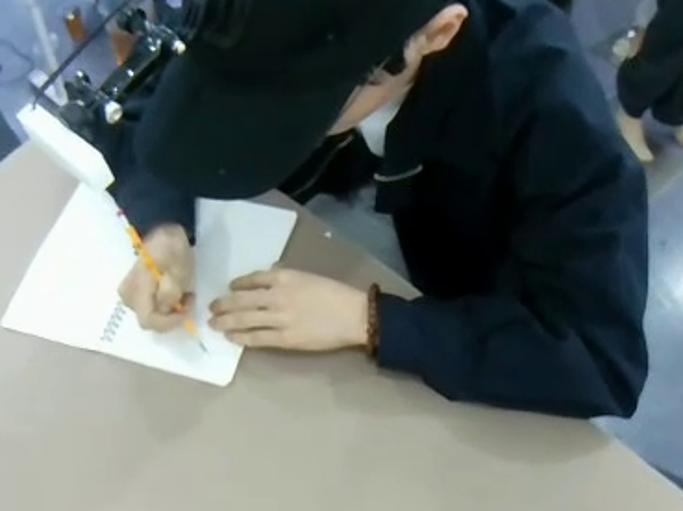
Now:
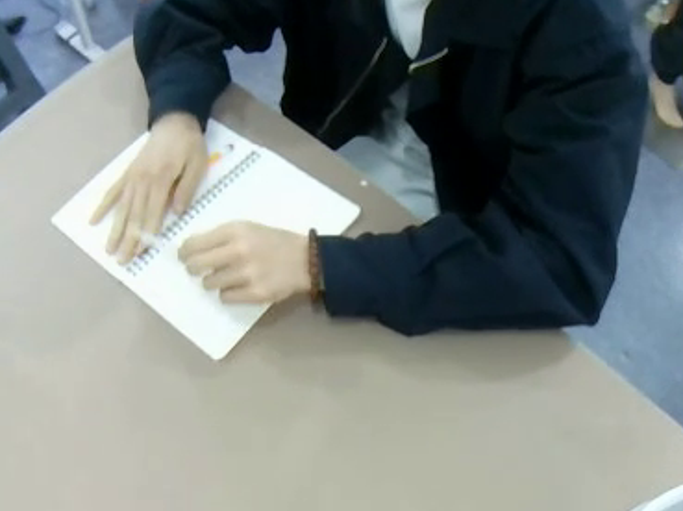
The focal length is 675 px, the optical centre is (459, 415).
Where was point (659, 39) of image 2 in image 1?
[626, 73]
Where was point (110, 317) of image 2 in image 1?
[80, 373]
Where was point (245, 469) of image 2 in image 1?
out of view
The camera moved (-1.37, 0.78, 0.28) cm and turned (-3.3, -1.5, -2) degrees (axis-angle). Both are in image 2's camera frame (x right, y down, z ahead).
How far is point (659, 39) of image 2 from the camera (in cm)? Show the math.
In image 1: (626, 73)
Lens distortion: too large to triangulate
Estimated depth ≈ 172.1 cm
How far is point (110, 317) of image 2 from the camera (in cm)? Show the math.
In image 1: (80, 373)
Lens distortion: too large to triangulate
Estimated depth ≈ 59.3 cm
